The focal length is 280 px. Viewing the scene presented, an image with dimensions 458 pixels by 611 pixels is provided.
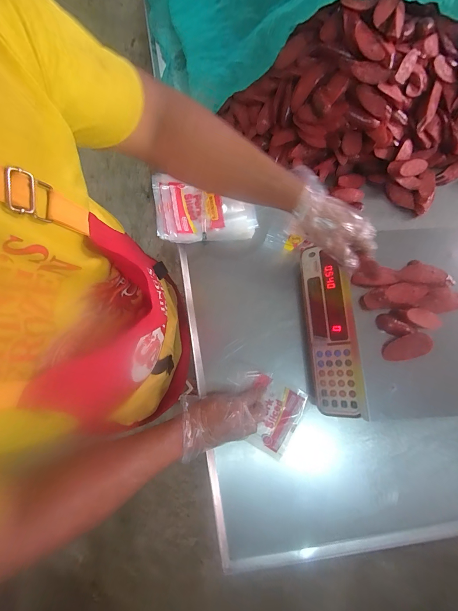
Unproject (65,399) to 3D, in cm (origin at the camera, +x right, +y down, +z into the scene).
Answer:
(-16.7, 9.6, 28.7)

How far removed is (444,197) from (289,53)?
0.492 metres

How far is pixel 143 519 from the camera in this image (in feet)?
4.112

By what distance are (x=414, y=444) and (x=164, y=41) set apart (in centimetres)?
121.5

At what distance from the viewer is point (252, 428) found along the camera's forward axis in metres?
0.530

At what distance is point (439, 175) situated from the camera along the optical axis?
0.671 m

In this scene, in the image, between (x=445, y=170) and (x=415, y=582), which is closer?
(x=445, y=170)

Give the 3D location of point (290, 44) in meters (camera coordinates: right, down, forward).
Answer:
(0.129, -0.550, 0.590)

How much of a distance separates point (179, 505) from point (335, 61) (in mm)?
1601

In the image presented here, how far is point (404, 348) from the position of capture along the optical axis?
0.491m

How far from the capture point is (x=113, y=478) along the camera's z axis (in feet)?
1.349

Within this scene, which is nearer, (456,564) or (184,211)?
(184,211)

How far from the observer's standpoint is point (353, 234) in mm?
463

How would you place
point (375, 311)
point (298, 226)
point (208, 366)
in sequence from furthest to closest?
point (208, 366) > point (375, 311) > point (298, 226)

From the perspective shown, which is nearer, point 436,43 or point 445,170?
point 436,43

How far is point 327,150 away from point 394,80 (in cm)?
16.0

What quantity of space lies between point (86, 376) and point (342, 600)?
1777mm

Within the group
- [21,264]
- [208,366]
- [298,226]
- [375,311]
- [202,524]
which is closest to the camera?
[21,264]

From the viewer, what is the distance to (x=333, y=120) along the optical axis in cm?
59.4

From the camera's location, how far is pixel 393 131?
0.636 meters

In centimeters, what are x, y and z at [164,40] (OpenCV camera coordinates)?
(-18.2, -74.4, 78.6)

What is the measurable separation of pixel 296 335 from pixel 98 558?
5.102ft

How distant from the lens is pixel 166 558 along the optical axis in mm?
1238
